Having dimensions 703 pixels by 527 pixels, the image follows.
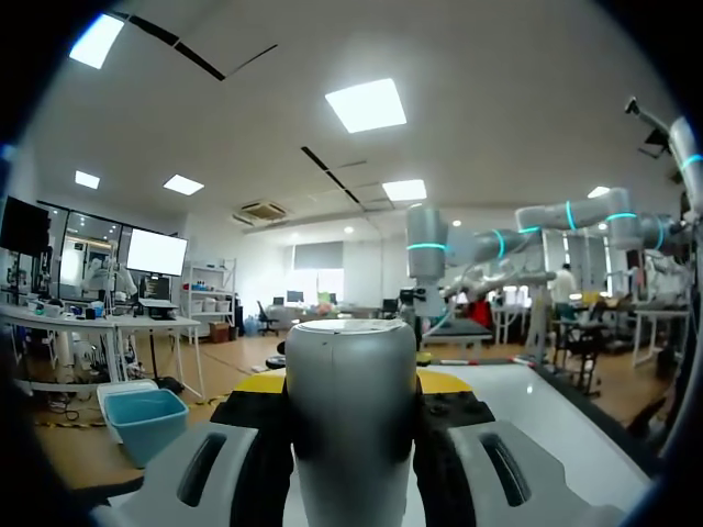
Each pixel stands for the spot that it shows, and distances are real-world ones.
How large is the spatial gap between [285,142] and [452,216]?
10.491 ft

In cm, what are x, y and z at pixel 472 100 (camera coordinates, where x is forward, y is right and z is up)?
(144.7, 102.1, 151.6)

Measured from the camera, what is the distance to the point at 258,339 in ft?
14.523

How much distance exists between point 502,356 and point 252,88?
454.1cm

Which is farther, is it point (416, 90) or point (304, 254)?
point (304, 254)

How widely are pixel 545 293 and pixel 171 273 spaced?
3.586 metres

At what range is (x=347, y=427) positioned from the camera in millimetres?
66

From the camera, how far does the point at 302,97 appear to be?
1561 millimetres

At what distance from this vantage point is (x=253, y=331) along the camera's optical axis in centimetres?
489.1

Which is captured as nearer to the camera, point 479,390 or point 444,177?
point 479,390

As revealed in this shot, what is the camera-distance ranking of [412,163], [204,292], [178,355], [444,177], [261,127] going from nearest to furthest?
1. [178,355]
2. [261,127]
3. [412,163]
4. [444,177]
5. [204,292]

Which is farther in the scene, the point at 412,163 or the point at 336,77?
the point at 412,163

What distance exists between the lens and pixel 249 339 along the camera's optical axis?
432.3 centimetres

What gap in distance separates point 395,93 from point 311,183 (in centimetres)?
202.2

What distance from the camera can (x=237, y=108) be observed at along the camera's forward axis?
5.095 ft

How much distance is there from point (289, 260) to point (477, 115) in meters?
5.169

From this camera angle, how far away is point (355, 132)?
6.897 ft

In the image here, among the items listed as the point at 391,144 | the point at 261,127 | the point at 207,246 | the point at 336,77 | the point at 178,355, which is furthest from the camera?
the point at 207,246

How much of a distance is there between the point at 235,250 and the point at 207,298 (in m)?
1.381

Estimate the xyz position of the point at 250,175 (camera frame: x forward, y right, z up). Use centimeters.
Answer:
(281.1, -148.4, 135.2)

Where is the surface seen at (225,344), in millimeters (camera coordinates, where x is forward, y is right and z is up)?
(3659, -2427, -1338)

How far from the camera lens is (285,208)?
4113mm

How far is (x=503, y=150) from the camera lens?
2.070 meters
